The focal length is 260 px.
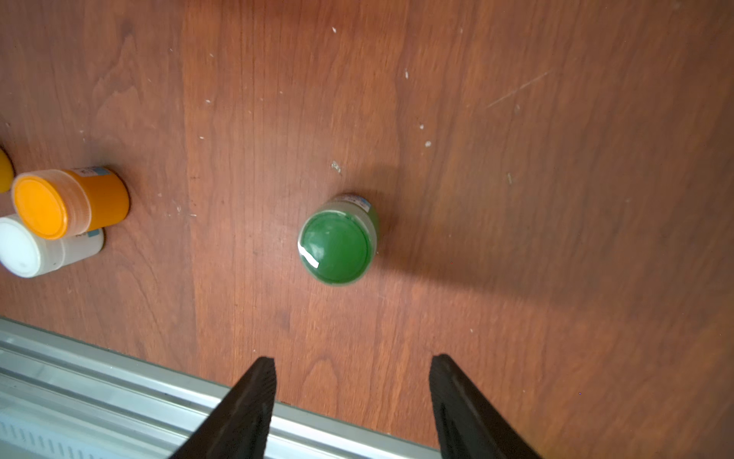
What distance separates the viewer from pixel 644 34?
0.327ft

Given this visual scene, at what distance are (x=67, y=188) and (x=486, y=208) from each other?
0.697ft

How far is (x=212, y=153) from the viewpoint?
0.14m

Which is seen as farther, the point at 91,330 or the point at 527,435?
the point at 91,330

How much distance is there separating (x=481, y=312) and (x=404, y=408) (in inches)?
3.11

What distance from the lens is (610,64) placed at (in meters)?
0.10

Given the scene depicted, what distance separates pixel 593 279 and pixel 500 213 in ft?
0.18

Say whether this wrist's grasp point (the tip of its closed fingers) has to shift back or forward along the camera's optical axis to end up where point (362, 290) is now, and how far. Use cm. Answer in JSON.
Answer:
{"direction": "forward", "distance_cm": 5.2}

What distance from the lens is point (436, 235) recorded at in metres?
0.13

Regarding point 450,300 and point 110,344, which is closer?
point 450,300

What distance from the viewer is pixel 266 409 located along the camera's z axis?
8.7 centimetres

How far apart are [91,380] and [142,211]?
0.517 feet

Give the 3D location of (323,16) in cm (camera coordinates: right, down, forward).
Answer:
(-1.5, -8.9, 11.6)

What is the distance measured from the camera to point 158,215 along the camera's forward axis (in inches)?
6.30

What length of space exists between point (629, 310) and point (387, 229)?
0.407ft

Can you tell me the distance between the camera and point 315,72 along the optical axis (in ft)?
0.40

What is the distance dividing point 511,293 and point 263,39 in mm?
171

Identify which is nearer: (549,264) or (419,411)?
(549,264)

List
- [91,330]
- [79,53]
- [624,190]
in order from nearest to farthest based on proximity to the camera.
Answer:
[624,190] → [79,53] → [91,330]

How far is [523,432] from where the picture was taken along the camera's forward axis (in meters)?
0.15

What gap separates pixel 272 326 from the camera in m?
0.17

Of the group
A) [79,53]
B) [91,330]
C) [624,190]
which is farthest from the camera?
[91,330]

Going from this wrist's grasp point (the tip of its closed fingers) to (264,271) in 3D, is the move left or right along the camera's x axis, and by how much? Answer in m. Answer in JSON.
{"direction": "left", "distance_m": 0.057}

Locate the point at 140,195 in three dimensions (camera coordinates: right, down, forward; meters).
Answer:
(-0.134, -0.018, 0.158)

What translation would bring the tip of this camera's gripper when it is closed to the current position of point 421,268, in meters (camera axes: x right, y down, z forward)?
(0.034, -0.030, 0.043)

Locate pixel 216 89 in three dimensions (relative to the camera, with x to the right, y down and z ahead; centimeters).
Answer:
(-7.4, -6.7, 13.4)

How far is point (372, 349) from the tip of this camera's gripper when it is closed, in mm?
65
